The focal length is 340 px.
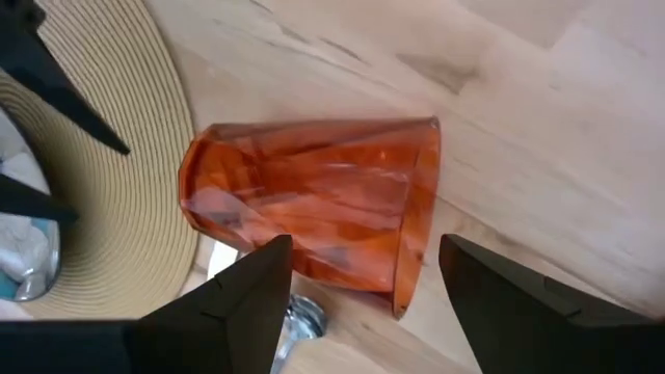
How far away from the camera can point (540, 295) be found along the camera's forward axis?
0.215 ft

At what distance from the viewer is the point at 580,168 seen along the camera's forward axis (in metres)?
0.165

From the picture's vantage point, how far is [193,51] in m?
0.212

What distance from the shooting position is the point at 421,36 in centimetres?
17.0

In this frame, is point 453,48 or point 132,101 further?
point 132,101

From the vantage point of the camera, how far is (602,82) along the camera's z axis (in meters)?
0.153

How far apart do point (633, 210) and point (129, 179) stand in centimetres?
32.0

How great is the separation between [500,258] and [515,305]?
19 mm

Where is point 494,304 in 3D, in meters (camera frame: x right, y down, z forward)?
(0.037, 0.027, 0.077)

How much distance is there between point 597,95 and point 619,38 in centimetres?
2.4

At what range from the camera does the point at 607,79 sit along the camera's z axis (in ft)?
0.499

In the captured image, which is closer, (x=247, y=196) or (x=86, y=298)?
(x=247, y=196)

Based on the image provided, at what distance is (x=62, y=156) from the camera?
27.3 cm

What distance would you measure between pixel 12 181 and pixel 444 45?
0.703ft

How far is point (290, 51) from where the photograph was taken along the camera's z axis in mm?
193

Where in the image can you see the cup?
(313, 208)

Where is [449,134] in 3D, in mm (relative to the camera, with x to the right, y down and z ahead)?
(61, -29, 179)

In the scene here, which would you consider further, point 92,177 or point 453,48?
point 92,177
